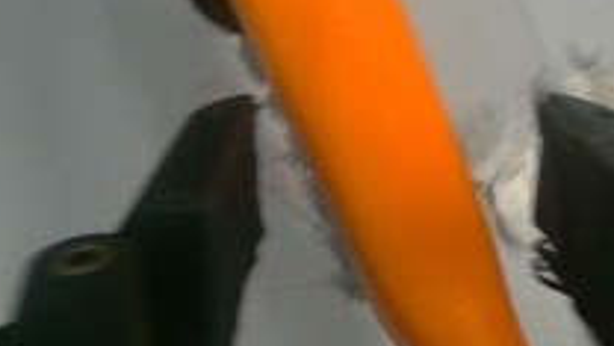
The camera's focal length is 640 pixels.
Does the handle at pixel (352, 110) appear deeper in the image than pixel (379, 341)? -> no
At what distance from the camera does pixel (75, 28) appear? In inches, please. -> 9.2 inches
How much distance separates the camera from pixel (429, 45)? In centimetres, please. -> 21.7 centimetres
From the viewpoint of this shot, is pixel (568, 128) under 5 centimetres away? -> no
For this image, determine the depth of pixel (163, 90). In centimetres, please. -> 22.2 centimetres
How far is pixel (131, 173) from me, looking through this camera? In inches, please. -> 8.4 inches
